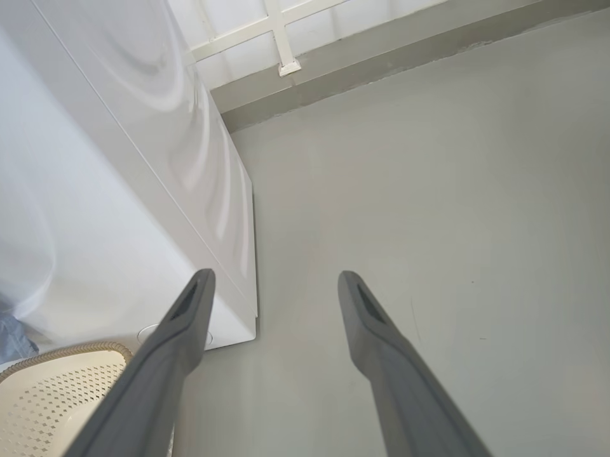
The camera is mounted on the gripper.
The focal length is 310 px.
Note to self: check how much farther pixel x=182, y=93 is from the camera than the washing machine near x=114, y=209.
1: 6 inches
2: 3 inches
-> 1
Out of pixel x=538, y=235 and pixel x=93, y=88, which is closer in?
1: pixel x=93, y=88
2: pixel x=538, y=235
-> 1
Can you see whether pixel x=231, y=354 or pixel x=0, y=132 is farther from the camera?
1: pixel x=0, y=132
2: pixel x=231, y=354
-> 2
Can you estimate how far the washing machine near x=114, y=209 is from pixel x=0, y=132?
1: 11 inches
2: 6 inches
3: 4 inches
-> 3
